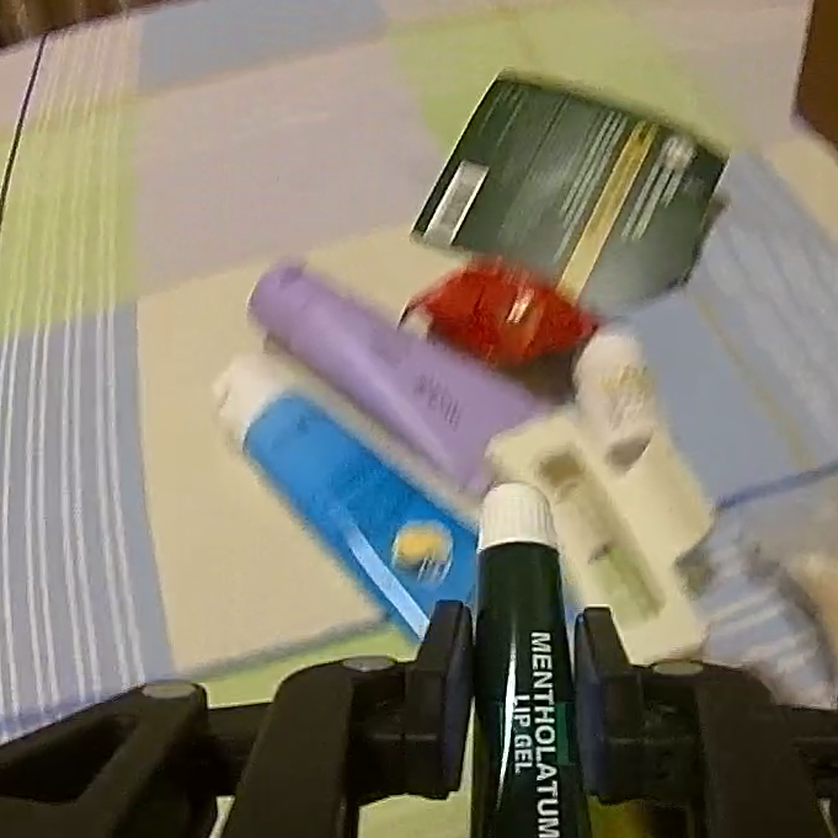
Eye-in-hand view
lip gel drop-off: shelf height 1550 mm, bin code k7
Jaw opening for the red wrapper at (503, 315) (cm)? -> 3.6
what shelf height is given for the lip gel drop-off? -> the shelf height is 1550 mm.
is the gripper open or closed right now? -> closed on a tube
Report the longest visible dimension of the red wrapper at (503, 315). In cm, please. -> 5.2
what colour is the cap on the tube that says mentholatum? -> the cap is white.
Which of these two is further from the camera: the red wrapper at (503, 315), the white moulded tray at (608, 519)? -> red wrapper
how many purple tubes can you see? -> just one
